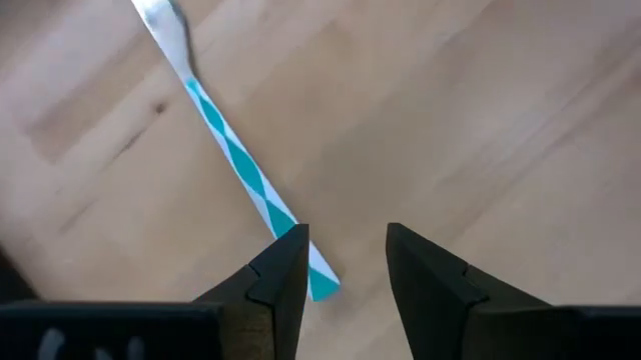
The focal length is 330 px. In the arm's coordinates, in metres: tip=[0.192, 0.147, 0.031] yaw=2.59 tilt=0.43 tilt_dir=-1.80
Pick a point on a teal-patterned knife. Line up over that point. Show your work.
Teal-patterned knife: pixel (235, 164)
Spot straight below the gripper: (357, 228)
Error right in the picture ≈ -0.057 m
Error up in the picture ≈ 0.030 m
Picture right, in the arm's axes = (cos(yaw), sin(yaw)) = (cos(2.59), sin(2.59)) = (-0.852, 0.524)
Picture up, in the arm's axes = (-sin(yaw), cos(yaw)) = (-0.524, -0.852)
Move = error right × picture right + error up × picture up = -0.057 × (-0.852, 0.524) + 0.030 × (-0.524, -0.852) = (0.033, -0.055) m
Target = tip + move = (0.192, 0.147) + (0.033, -0.055) = (0.225, 0.092) m
Distance to move = √(0.033² + (-0.055)²) = 0.064 m
Lined up to begin with (within 0.02 m)? 0.064 ≥ 0.02, so no
